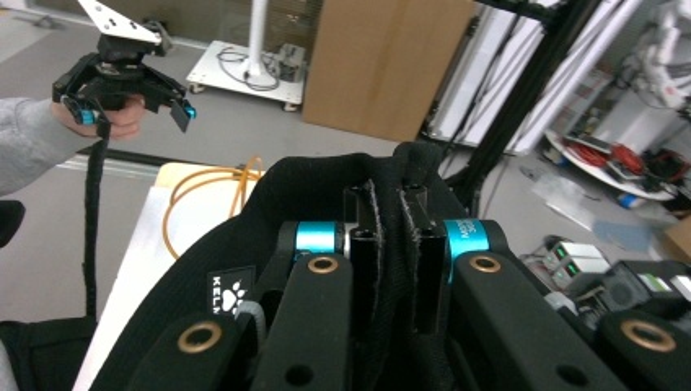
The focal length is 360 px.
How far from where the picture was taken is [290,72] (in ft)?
7.577

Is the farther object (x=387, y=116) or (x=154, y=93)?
(x=387, y=116)

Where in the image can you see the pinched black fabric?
(390,245)

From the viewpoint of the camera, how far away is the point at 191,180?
698 millimetres

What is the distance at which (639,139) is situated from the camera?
266.2cm

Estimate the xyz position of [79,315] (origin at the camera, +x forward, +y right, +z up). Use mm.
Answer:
(1092, -828, -374)

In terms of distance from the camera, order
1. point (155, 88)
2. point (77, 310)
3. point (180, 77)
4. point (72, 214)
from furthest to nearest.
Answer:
point (180, 77) → point (72, 214) → point (77, 310) → point (155, 88)

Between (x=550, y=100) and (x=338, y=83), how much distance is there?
1353 mm

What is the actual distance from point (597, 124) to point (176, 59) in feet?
10.450

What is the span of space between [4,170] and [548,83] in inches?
57.39

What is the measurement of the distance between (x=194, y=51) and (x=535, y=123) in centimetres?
237.8

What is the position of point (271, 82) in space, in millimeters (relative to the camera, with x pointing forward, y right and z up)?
(2275, -476, 725)

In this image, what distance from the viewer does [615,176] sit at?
2.531m

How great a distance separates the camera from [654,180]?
260.2 cm

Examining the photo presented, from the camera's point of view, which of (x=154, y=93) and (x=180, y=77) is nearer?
(x=154, y=93)

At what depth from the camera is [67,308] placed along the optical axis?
1.096 m

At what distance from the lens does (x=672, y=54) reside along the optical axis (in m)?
2.107

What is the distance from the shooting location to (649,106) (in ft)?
8.118
